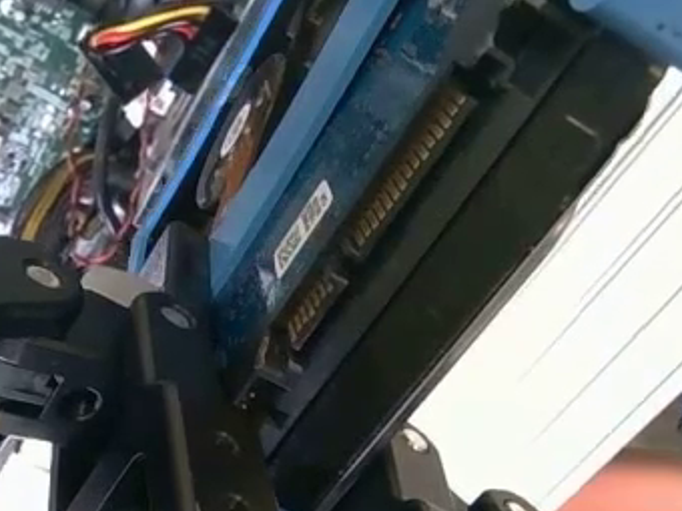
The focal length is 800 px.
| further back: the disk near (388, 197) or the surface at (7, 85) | surface at (7, 85) |
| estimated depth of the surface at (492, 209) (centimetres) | 10 |
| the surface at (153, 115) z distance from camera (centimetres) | 33 |
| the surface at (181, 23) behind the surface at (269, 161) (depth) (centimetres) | 8 |
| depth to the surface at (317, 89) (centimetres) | 13 |
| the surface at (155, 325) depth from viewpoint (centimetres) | 10 |
